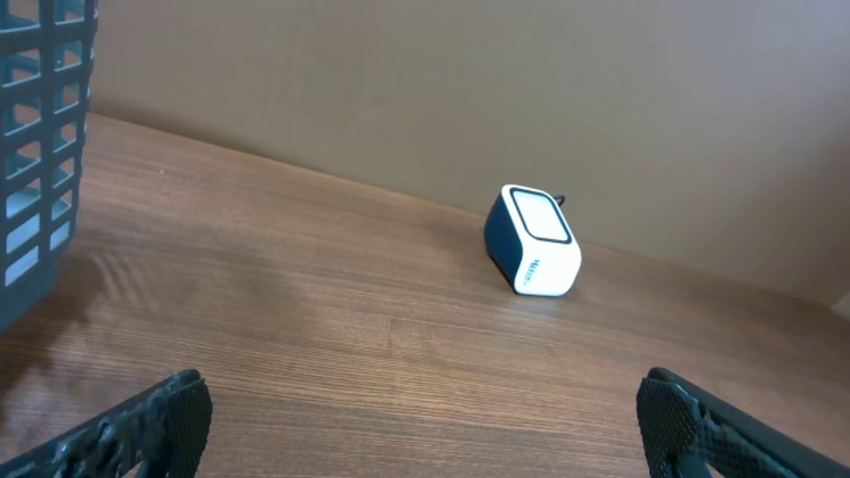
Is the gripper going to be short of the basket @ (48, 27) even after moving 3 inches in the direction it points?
Yes.
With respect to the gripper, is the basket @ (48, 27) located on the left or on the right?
Going by the photo, left.
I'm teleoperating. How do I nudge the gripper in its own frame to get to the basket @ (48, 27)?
It's 7.0 inches left, 2.9 inches up and 6.1 inches forward in the gripper's frame.
